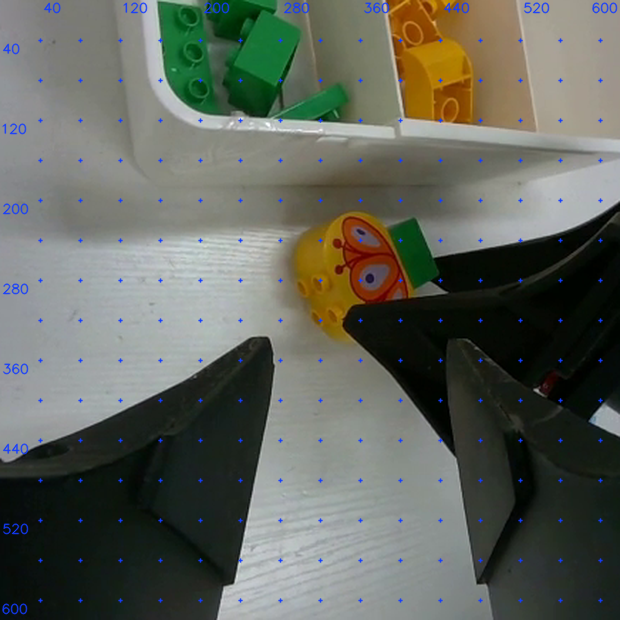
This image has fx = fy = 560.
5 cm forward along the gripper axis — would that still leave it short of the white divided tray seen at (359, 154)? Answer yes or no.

Yes.

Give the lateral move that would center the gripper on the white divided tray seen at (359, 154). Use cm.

Left 0.5 cm.

